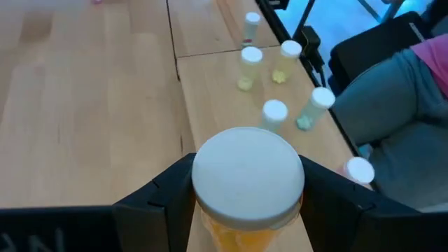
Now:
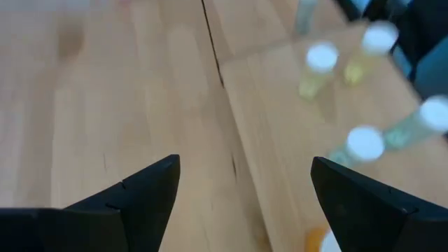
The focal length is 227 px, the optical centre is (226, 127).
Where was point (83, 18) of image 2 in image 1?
[54, 12]
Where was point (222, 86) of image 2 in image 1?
[178, 79]
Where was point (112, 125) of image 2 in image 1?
[71, 103]
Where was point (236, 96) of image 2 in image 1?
[188, 84]
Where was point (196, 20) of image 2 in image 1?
[161, 29]
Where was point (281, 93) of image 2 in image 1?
[224, 85]
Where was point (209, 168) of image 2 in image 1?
[159, 144]
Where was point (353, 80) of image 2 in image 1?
[278, 81]
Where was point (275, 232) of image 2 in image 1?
hidden
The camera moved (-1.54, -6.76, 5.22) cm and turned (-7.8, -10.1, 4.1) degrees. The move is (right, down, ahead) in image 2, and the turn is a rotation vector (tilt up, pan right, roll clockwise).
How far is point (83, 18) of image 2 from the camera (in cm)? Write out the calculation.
Match in image 1: (54, 12)
Lens distortion: small
Without the rotation = (54, 12) rotated by (7.8, 10.1, -4.1) degrees = (92, -3)
Shift in y = -3 − 18 = -21 px
Pixels from centre = -3 − 127 = -130 px
Depth = (focal length × move down − pixels from centre × move ahead) ÷ shift = (227 × (-6.76) − (-130) × 5.22) ÷ (-21) = (-1534.52 − (-678.6)) ÷ (-21) = -855.92 ÷ (-21) = 40.8 cm
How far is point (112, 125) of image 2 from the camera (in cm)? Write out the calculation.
Match in image 1: (71, 103)
Lens distortion: small
Without the rotation = (71, 103) rotated by (7.8, 10.1, -4.1) degrees = (119, 84)
Shift in y = 84 − 125 = -41 px
Pixels from centre = 84 − 127 = -43 px
Depth = (focal length × move down − pixels from centre × move ahead) ÷ shift = (227 × (-6.76) − (-43) × 5.22) ÷ (-41) = (-1534.52 − (-224.46)) ÷ (-41) = -1310.06 ÷ (-41) = 32.0 cm
